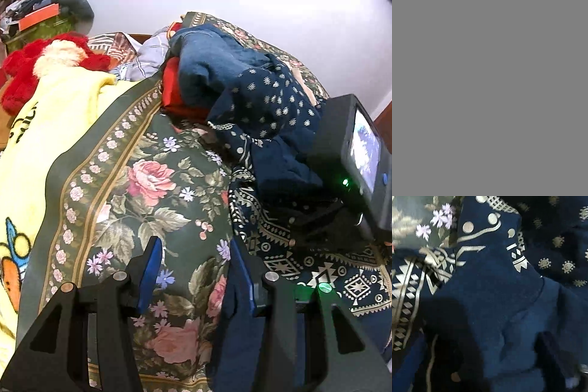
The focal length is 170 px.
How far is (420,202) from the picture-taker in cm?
10.0

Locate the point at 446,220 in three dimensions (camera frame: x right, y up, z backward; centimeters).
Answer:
(-3.1, 5.4, -11.3)

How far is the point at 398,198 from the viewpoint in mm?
90

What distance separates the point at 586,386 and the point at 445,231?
0.122 metres

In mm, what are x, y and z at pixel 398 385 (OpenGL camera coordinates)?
(-39, -40, -58)

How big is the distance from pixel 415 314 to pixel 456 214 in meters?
0.080

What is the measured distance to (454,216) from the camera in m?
0.118

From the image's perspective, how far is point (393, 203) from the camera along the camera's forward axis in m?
0.087

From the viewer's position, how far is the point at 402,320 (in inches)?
3.61

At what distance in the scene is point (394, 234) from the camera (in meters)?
0.090

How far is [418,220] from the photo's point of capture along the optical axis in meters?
0.099

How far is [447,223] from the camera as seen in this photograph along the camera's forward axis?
0.114 meters

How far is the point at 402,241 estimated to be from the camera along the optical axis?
93 millimetres

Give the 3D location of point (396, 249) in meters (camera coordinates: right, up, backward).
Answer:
(-0.056, 0.027, -0.089)
